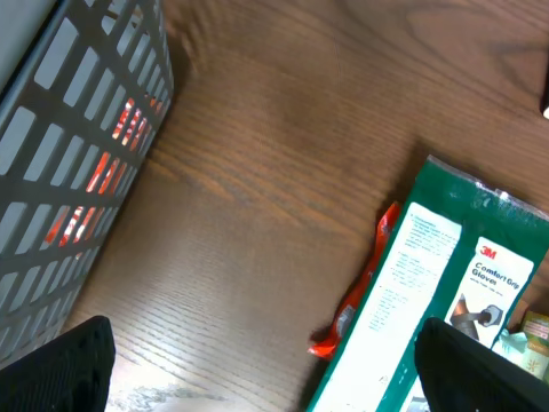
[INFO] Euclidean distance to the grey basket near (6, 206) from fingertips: 5 inches
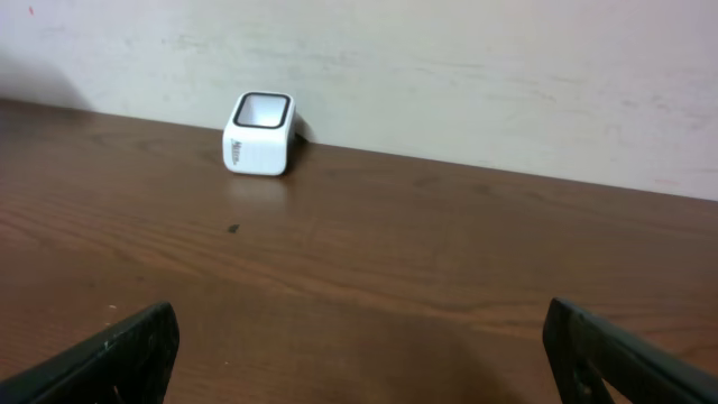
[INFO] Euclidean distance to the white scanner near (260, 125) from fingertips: 18 inches
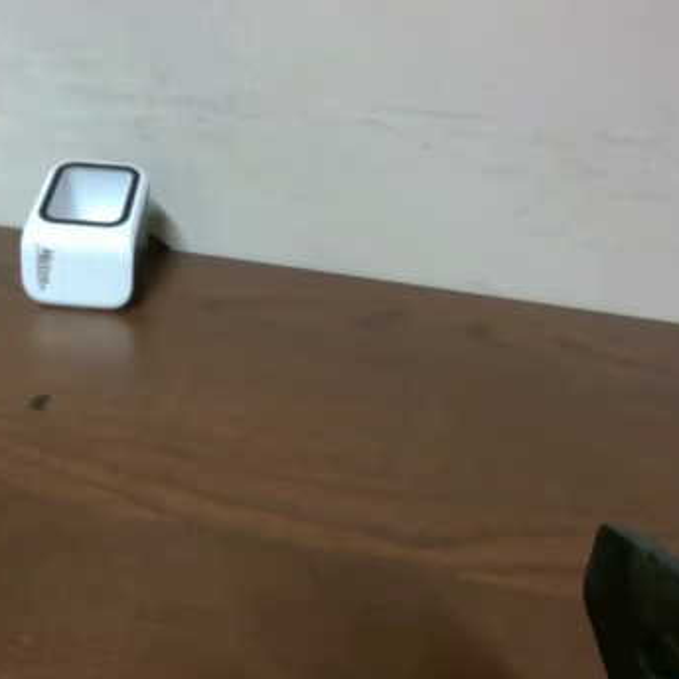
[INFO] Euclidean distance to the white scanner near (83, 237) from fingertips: 17 inches
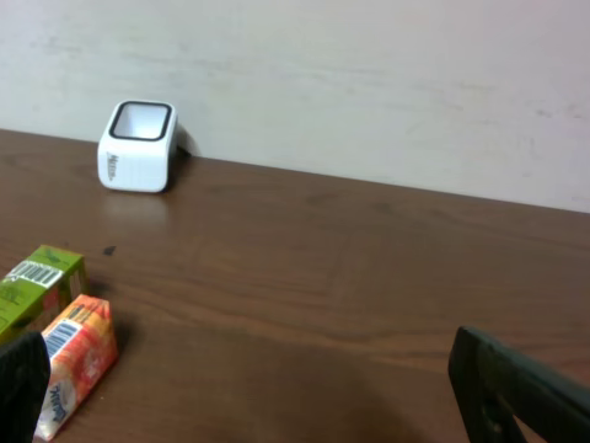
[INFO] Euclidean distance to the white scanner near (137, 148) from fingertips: 17 inches
